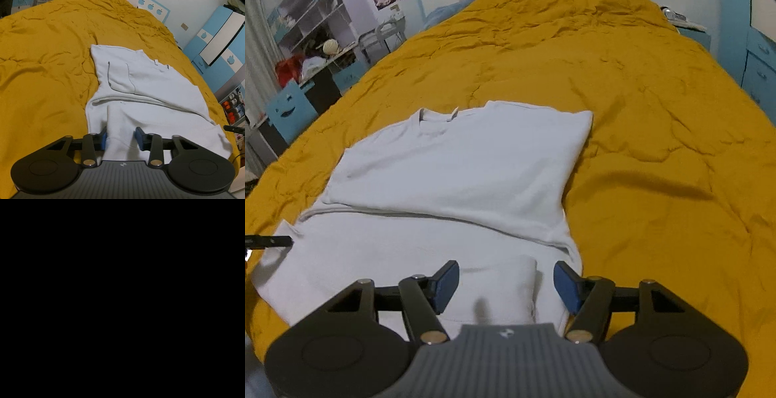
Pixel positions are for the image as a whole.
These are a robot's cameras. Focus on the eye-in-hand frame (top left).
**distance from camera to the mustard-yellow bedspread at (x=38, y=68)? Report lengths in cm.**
17.3 cm.

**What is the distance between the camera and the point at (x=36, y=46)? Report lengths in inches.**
8.0 in.

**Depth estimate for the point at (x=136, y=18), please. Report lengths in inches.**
38.6 in.

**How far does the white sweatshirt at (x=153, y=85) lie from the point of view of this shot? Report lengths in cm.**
30.5 cm.

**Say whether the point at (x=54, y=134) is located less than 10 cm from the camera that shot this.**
No.

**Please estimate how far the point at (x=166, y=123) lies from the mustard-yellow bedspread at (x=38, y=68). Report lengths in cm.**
28.6 cm.

